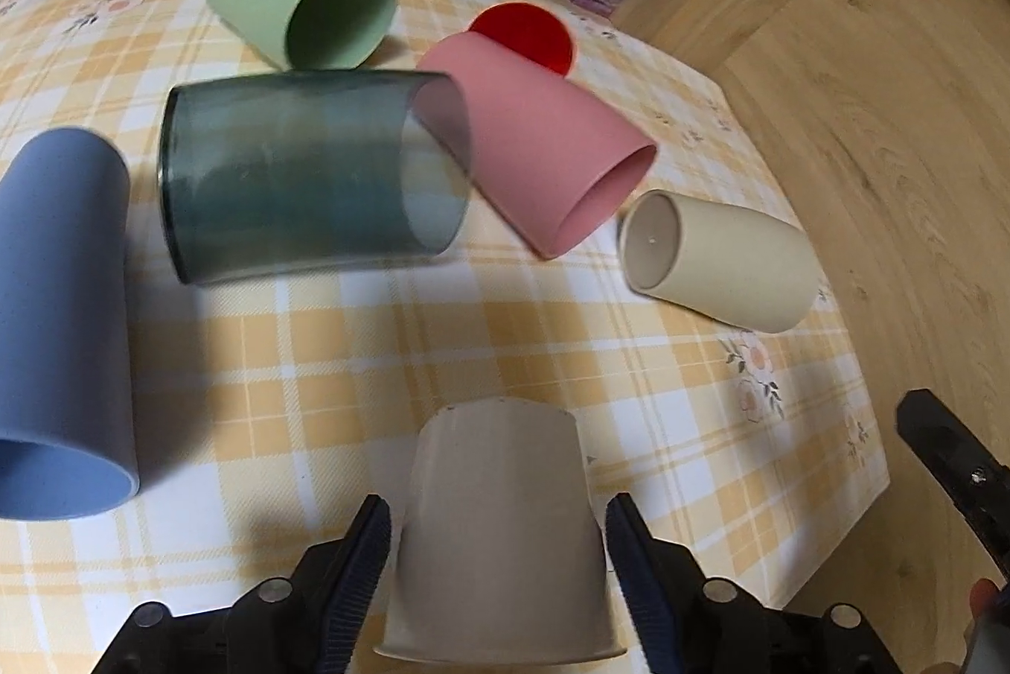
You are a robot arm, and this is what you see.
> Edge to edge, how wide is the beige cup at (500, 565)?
1.8 inches.
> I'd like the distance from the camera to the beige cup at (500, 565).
3.4 inches.
